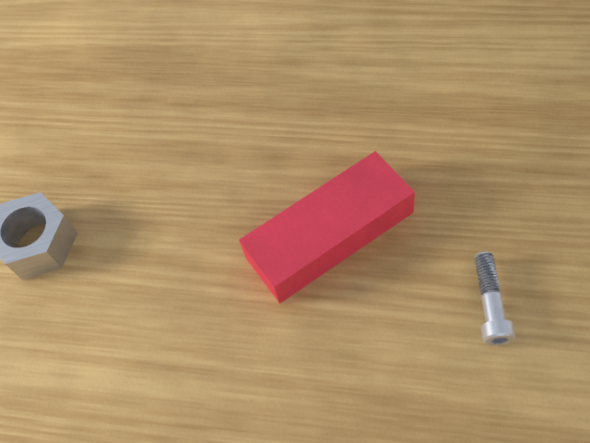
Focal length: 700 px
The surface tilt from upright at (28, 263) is 0 degrees.
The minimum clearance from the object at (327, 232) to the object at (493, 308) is 3.5 centimetres.
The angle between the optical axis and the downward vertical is 30 degrees.
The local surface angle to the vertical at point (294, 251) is 90 degrees.
